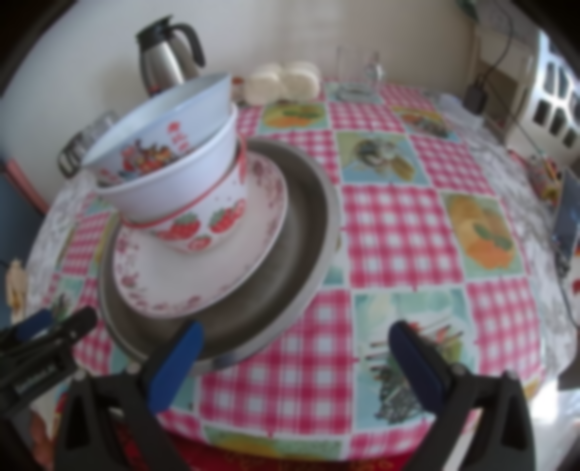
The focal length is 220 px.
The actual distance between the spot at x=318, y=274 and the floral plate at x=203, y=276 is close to 9.5 centimetres.
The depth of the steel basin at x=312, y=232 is 16.5 centimetres.
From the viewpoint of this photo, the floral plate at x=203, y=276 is 16.7 centimetres away.
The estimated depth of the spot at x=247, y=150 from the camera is 21.3 centimetres.
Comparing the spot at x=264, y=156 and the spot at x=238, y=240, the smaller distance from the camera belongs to the spot at x=238, y=240.
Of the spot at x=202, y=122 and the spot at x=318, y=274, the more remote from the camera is the spot at x=318, y=274.
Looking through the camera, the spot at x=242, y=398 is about 14.7 centimetres away.
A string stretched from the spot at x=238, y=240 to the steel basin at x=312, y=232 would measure 6.0 centimetres.
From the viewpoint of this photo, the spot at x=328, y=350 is 16.3 centimetres away.
